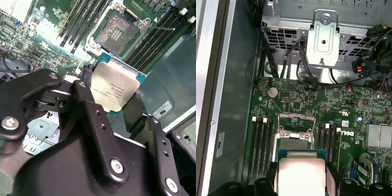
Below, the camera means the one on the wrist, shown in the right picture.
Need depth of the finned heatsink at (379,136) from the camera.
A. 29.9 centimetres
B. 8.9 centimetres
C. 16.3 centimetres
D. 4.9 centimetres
A
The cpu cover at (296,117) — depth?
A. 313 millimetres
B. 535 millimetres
A
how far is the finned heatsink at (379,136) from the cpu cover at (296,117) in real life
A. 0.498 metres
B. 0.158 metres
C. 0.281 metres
B
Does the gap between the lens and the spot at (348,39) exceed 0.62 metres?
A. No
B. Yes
A
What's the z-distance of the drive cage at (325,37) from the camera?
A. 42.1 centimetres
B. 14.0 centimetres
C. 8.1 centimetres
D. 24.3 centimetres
D
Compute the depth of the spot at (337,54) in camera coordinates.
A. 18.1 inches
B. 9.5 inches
B
